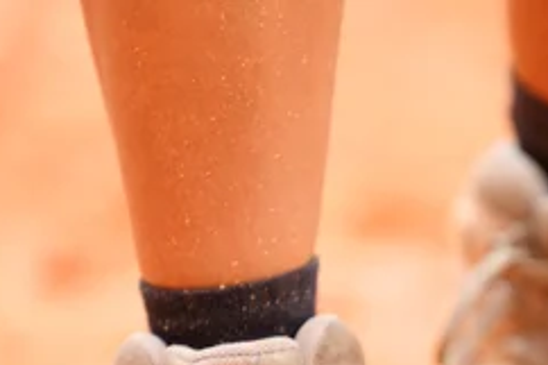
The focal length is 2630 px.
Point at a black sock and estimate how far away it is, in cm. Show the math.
Position in the image: (234, 309)
Edges: (150, 320), (313, 298)
Span in pixels = √((313 − 150)² + (320 − 298)²) = 164 px
True span ≈ 6.4 cm
Distance from the camera = focal length × true span / span in pixels = 2630 × 6.4 / 164 = 102.6 cm
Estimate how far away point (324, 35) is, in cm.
101.3
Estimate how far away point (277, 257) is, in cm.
102.3
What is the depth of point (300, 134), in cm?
101.2
